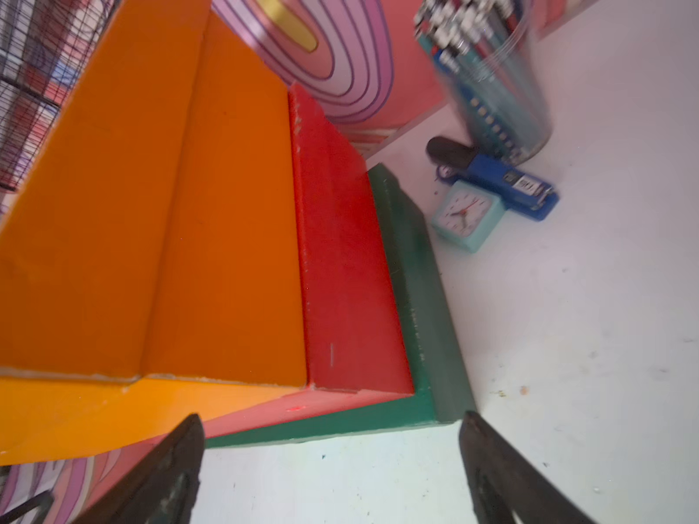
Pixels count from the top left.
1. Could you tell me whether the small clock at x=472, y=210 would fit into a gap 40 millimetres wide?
No.
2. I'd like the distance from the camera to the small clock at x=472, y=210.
347 millimetres.
